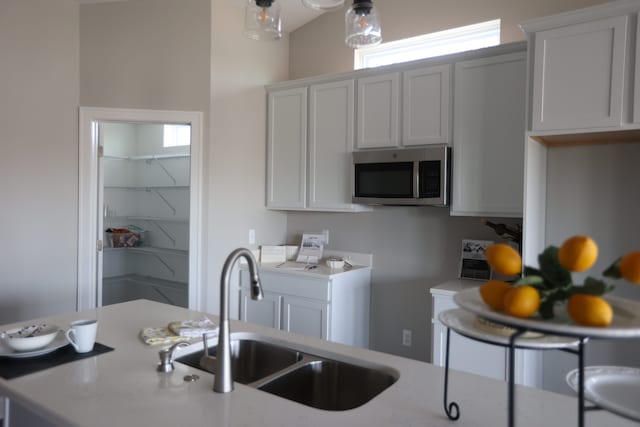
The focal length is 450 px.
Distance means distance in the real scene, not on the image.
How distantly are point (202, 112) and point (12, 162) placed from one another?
51.0 inches

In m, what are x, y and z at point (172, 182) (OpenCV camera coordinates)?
(-1.63, -0.34, 4.99)

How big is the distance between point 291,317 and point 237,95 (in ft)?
5.89

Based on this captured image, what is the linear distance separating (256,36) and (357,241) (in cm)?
222

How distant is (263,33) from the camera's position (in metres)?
1.71

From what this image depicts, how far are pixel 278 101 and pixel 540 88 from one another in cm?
213

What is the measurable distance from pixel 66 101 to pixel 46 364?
93.7 inches

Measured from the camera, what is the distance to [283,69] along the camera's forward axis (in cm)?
405

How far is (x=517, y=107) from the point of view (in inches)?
106

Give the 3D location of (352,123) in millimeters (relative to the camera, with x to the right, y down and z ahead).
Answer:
(244, -675, 3377)

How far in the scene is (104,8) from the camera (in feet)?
10.7

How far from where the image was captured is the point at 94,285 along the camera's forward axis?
11.0 feet

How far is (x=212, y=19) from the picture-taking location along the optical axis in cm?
338

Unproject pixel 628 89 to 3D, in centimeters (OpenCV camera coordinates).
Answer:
(142, -57, 208)

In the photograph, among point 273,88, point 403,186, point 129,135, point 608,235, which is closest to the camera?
point 608,235

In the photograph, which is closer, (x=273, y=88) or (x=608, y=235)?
(x=608, y=235)

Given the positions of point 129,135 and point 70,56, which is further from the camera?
point 129,135

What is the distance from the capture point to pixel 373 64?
3.69 meters

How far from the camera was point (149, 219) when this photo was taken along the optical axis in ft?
16.6

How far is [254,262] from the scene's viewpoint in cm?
120

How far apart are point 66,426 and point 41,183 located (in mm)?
2530

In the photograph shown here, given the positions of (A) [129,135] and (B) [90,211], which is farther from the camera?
(A) [129,135]

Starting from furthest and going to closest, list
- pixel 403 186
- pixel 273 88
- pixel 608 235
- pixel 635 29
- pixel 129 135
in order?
pixel 129 135 > pixel 273 88 > pixel 403 186 > pixel 608 235 > pixel 635 29
